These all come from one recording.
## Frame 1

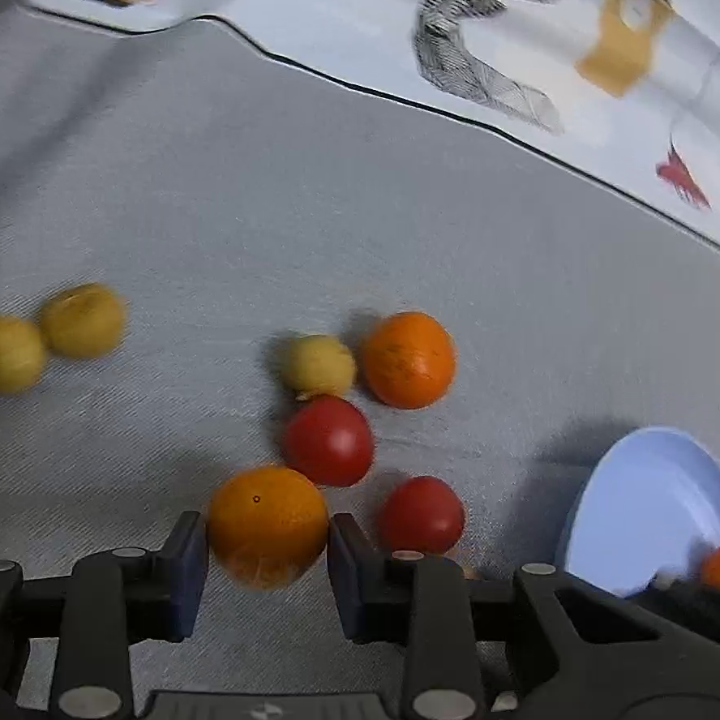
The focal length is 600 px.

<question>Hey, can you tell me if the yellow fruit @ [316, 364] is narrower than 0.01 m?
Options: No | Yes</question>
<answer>No</answer>
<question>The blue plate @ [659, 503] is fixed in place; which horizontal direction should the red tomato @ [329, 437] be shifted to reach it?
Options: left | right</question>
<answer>right</answer>
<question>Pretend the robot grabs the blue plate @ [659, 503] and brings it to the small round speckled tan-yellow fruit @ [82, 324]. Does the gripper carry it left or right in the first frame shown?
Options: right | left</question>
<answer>left</answer>
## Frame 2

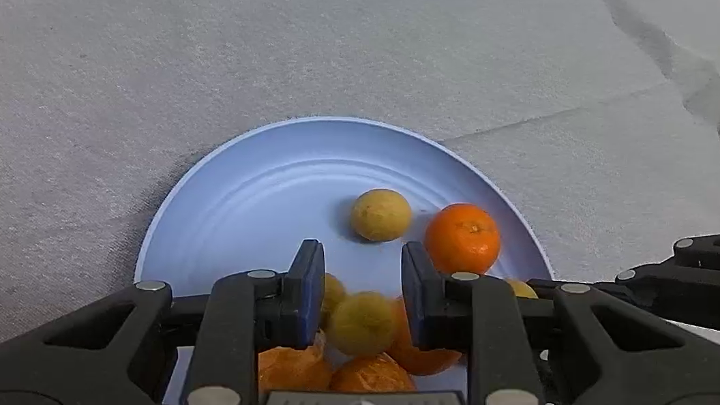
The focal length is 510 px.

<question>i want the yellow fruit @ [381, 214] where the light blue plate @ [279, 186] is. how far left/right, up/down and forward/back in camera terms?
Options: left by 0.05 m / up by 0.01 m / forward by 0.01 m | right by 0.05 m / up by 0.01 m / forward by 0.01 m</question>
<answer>left by 0.05 m / up by 0.01 m / forward by 0.01 m</answer>
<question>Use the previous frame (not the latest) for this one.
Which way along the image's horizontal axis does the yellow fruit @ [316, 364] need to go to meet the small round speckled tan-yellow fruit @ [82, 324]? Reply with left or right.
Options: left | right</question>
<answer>left</answer>
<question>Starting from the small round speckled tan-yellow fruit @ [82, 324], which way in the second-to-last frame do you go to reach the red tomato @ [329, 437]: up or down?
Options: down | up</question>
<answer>down</answer>
